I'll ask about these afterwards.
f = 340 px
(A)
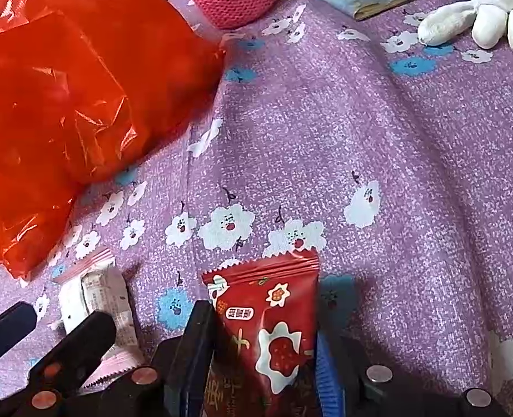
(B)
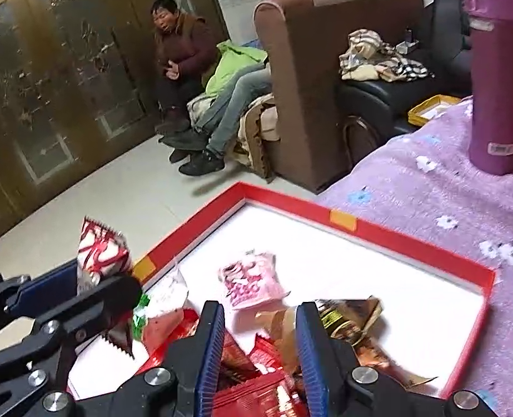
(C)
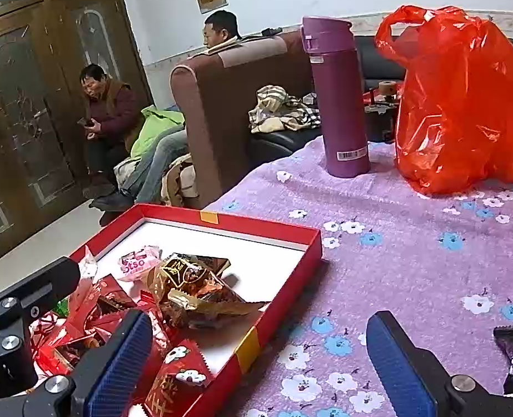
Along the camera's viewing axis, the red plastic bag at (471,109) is 34 cm out.
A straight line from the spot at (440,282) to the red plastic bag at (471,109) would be 22 cm long.
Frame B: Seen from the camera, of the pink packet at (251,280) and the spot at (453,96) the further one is the spot at (453,96).
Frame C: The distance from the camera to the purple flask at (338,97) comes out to 42 cm.
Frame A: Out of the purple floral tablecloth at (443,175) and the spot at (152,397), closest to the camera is the spot at (152,397).
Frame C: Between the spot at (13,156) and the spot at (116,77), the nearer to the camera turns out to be the spot at (13,156).
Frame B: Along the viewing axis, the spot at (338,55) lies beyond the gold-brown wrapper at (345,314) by 110 cm.
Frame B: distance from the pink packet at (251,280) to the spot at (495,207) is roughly 22 cm
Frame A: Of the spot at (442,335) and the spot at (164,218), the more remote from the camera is the spot at (164,218).
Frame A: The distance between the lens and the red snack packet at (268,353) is 10 cm.
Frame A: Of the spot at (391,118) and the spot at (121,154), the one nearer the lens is the spot at (391,118).
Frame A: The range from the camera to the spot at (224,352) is 10 cm.
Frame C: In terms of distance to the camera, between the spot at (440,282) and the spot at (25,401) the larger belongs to the spot at (440,282).
